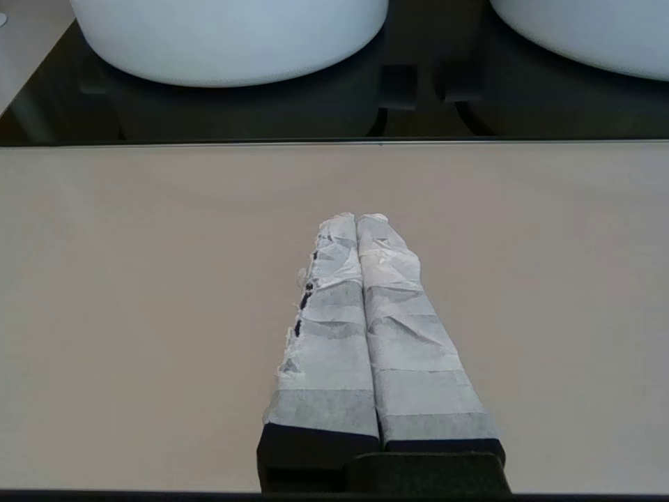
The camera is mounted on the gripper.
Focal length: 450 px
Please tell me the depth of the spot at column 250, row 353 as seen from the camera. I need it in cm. 24.3
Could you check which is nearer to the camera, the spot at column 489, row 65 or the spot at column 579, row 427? spot at column 579, row 427
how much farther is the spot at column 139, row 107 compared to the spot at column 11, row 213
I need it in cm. 8.0
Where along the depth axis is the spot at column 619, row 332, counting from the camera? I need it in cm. 25.3
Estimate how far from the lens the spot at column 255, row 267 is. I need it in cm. 28.0
